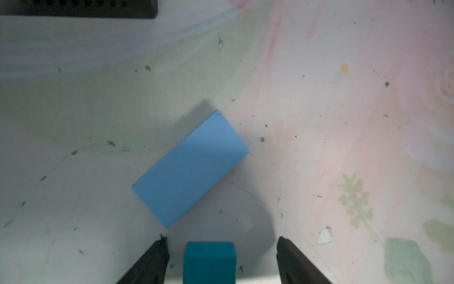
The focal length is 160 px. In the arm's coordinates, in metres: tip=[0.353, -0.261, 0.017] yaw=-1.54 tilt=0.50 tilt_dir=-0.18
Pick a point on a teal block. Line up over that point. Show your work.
Teal block: at (210, 258)
Spot straight below the gripper: (223, 238)
Gap right in the image ≈ -0.008 m
Gap up in the image ≈ -0.003 m
Image right, in the arm's axes = (cos(yaw), sin(yaw)) = (cos(-1.54), sin(-1.54)) = (0.031, -1.000)
Image up, in the arm's axes = (-sin(yaw), cos(yaw)) = (1.000, 0.031)
Move = gap right × image right + gap up × image up = -0.008 × (0.031, -1.000) + (-0.003) × (1.000, 0.031) = (-0.003, 0.008) m
New position = tip + move = (0.353, -0.261) + (-0.003, 0.008) = (0.350, -0.253) m
Length of the move = √((-0.003)² + 0.008²) = 0.009 m
Already lined up (within 0.02 m)? 0.009 < 0.02, so yes
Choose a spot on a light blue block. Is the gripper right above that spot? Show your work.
Light blue block: at (205, 156)
Spot straight below the gripper: (223, 238)
Gap right in the image ≈ -0.011 m
Gap up in the image ≈ 0.046 m
Image right, in the arm's axes = (cos(yaw), sin(yaw)) = (cos(-1.54), sin(-1.54)) = (0.031, -1.000)
Image up, in the arm's axes = (-sin(yaw), cos(yaw)) = (1.000, 0.031)
Move = gap right × image right + gap up × image up = -0.011 × (0.031, -1.000) + 0.046 × (1.000, 0.031) = (0.046, 0.012) m
New position = tip + move = (0.353, -0.261) + (0.046, 0.012) = (0.399, -0.249) m
Length of the move = √(0.046² + 0.012²) = 0.048 m
Lined up (within 0.02 m)? 0.048 ≥ 0.02, so no
